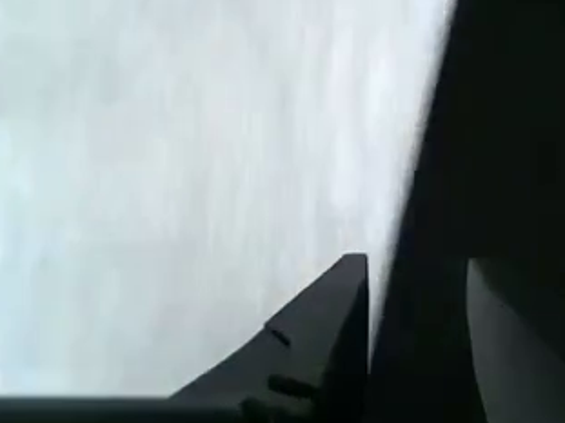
Depth to pixel [362, 189], please.
A. 0.196 metres
B. 0.116 metres
A
Depth to pixel [366, 184], please.
A. 0.098 metres
B. 0.049 metres
C. 0.024 metres
D. 0.196 metres
D
Depth to pixel [402, 226], please.
A. 0.349 metres
B. 1.175 metres
C. 0.640 metres
D. 0.190 metres
D
Depth to pixel [473, 146], please.
A. 0.095 metres
B. 0.761 metres
C. 0.380 metres
D. 0.190 metres
D
Depth to pixel [255, 57], please.
A. 0.964 metres
B. 0.215 metres
C. 0.455 metres
D. 0.101 metres
B
